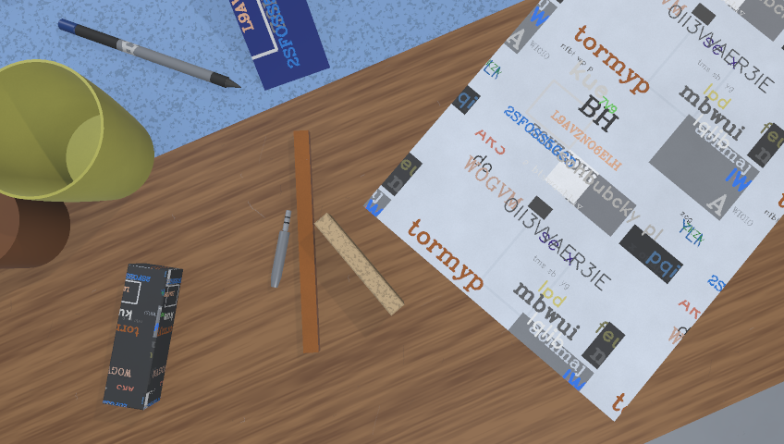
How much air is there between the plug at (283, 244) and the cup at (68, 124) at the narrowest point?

9.2 cm

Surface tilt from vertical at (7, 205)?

90°

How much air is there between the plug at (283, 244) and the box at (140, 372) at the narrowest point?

5.8 cm

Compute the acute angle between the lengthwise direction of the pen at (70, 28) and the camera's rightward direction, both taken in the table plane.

20°

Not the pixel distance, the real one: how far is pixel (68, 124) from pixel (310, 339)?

20.8 cm

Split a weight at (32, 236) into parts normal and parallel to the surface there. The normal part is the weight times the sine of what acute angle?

0°

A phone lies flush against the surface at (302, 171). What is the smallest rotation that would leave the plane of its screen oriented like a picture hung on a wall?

90°

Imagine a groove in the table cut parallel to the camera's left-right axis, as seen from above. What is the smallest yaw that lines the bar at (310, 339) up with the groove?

87°

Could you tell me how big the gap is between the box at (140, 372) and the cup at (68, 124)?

4.2 cm

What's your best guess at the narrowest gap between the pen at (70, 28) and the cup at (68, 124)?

3.8 cm

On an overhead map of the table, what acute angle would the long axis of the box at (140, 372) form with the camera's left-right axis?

81°

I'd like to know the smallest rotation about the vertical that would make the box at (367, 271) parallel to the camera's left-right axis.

50°

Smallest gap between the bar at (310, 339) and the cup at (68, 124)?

9.2 cm

